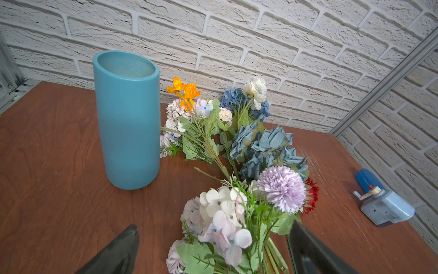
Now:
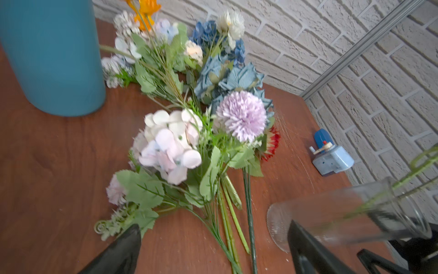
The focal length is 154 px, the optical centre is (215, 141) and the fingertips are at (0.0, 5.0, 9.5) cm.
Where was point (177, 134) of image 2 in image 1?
[228, 214]
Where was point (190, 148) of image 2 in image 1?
[240, 227]
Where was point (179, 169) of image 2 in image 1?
[233, 248]
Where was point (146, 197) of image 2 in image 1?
[200, 267]
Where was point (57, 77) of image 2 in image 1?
[133, 165]
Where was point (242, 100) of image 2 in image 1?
[281, 177]
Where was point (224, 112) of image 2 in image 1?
[265, 187]
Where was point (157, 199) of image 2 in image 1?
[209, 269]
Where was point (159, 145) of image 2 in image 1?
[215, 226]
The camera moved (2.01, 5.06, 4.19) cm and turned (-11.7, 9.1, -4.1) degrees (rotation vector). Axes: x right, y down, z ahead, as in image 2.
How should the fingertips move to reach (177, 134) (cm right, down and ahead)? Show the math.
Match in image 1: (228, 214)
Lens distortion: small, but non-square pixels can throw off triangulation
Depth by eye ≈ 16.2 cm
Right of the camera = (x - centre x) * depth / focal length = (177 - 215) * 16.2 / 154 = -4.0 cm
Down from the camera = (y - centre y) * depth / focal length = (134 - 141) * 16.2 / 154 = -0.7 cm
From the fingertips = (right, down, depth) - fingertips = (-4.0, -0.7, 16.2) - (0.0, 5.0, 9.5) = (-4.0, -5.7, 6.7) cm
Is that point where the fingertips would close? no
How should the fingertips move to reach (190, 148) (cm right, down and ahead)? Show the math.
Match in image 1: (240, 227)
Lens distortion: small, but non-square pixels can throw off triangulation
Depth by eye ≈ 16.3 cm
Right of the camera = (x - centre x) * depth / focal length = (190 - 215) * 16.3 / 154 = -2.6 cm
Down from the camera = (y - centre y) * depth / focal length = (148 - 141) * 16.3 / 154 = 0.7 cm
From the fingertips = (right, down, depth) - fingertips = (-2.6, 0.7, 16.3) - (0.0, 5.0, 9.5) = (-2.6, -4.3, 6.8) cm
Is that point where the fingertips would close? no
